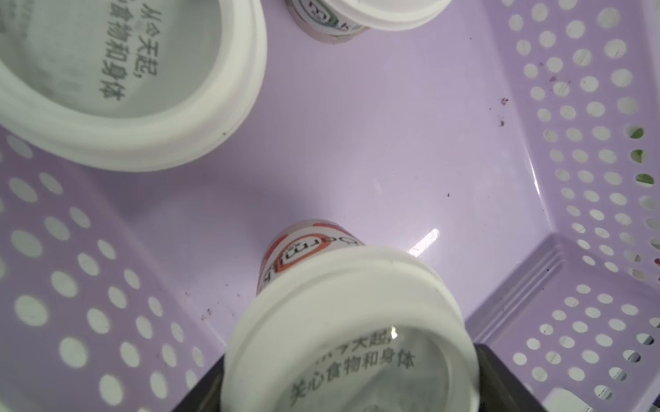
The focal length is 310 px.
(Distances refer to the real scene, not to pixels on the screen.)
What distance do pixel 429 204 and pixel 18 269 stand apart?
0.604 ft

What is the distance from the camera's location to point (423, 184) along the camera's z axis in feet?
0.63

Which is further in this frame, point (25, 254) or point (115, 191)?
point (115, 191)

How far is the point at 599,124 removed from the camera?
6.39 inches

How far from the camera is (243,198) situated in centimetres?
15.8

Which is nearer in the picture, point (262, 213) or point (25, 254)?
point (25, 254)

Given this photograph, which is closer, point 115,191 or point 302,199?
point 115,191

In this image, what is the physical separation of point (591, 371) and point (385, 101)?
0.693ft

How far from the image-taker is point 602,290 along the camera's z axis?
218 mm

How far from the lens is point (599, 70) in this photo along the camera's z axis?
14.7 centimetres

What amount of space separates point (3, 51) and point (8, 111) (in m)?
0.01

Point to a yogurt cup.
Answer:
(303, 249)

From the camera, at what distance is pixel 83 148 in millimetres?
73

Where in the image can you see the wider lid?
(369, 382)

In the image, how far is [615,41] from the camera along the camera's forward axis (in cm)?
13.4

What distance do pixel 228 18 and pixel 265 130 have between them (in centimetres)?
8.0

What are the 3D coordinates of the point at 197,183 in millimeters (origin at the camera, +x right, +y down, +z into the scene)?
(-62, -10, 150)

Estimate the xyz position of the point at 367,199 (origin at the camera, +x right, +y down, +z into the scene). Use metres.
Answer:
(0.023, -0.004, 0.181)

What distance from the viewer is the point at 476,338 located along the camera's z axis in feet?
0.76
